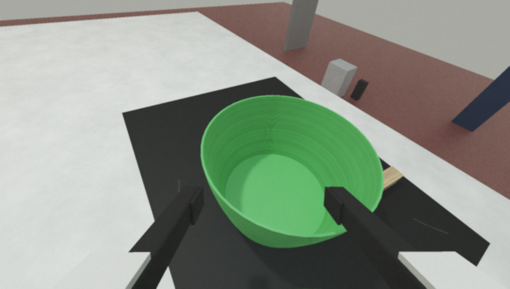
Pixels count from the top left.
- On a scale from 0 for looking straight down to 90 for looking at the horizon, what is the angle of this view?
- 44°
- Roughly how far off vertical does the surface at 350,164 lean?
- 11°
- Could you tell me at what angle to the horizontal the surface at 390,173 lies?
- 0°
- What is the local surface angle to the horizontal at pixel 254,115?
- 80°
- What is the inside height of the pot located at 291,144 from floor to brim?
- 4 inches
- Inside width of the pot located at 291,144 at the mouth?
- 8 inches
